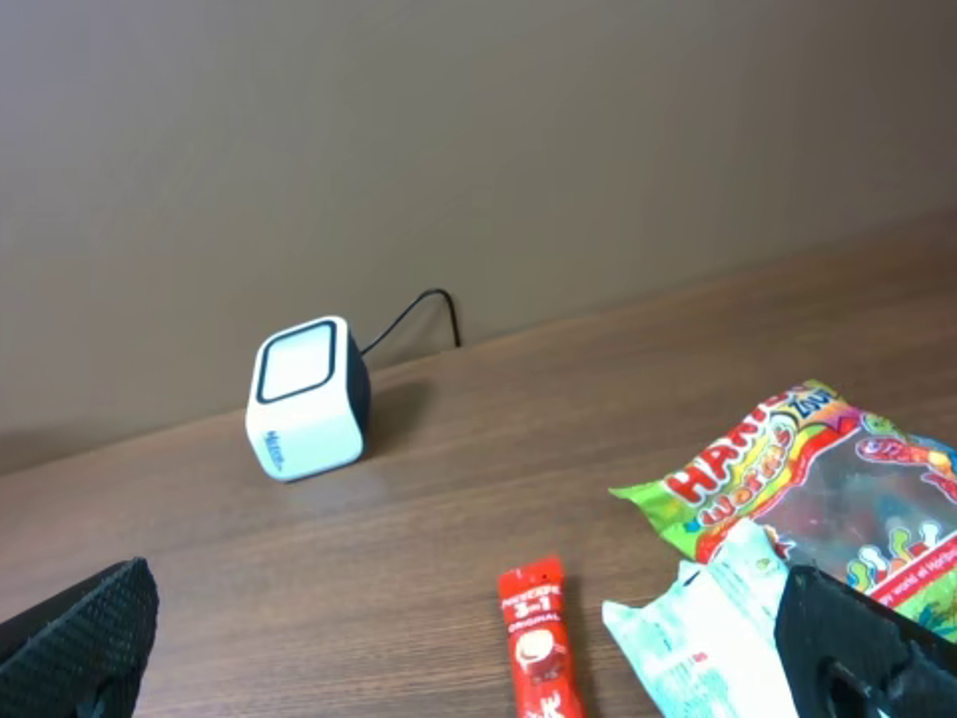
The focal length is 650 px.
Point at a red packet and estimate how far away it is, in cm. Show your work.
Pixel: (533, 601)
Edge pixels: (510, 644), (567, 636)
Span in pixels = √((567 − 510)² + (644 − 636)²) = 58 px
Real span ≈ 2.7 cm
Distance = focal length × real span ÷ span in pixels = 650 × 2.7 ÷ 58 = 30.3 cm
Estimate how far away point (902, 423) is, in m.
0.353
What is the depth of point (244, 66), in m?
0.545
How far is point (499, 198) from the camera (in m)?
0.582
